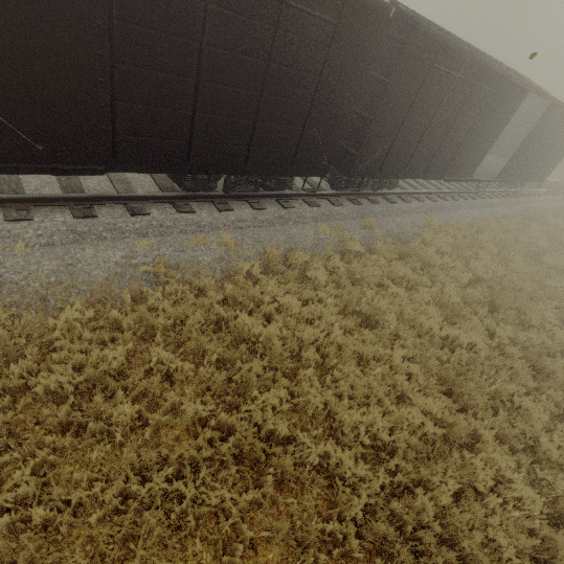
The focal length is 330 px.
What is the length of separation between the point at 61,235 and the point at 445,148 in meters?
11.8

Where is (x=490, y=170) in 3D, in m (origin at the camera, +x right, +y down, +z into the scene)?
(10.82, -5.75, 17.55)

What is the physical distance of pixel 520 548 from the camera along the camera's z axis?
432cm

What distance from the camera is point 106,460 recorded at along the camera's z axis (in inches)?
165

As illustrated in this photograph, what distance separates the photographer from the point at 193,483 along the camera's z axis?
151 inches

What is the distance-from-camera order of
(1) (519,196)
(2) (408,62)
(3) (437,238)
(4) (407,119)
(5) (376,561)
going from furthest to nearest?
(1) (519,196)
(3) (437,238)
(4) (407,119)
(2) (408,62)
(5) (376,561)

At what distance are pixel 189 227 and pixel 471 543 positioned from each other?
7.47 m

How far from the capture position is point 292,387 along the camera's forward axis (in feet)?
18.5

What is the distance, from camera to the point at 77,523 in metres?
3.61

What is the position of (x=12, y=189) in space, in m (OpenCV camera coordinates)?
(-5.14, -1.73, 6.60)

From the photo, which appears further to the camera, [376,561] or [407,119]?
[407,119]

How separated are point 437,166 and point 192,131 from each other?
31.5 feet

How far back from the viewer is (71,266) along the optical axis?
230 inches

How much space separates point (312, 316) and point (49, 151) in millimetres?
5338

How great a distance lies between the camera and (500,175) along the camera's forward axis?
53.3 ft

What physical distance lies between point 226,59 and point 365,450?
22.4 feet

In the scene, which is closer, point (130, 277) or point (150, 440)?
point (150, 440)

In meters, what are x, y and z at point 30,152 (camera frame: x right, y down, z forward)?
(-3.75, -1.92, 5.20)

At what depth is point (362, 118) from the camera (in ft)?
30.2

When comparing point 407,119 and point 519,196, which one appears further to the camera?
point 519,196

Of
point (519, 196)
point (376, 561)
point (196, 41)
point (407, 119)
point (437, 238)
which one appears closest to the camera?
point (376, 561)

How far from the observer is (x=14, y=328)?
474 centimetres

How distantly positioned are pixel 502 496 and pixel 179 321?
231 inches
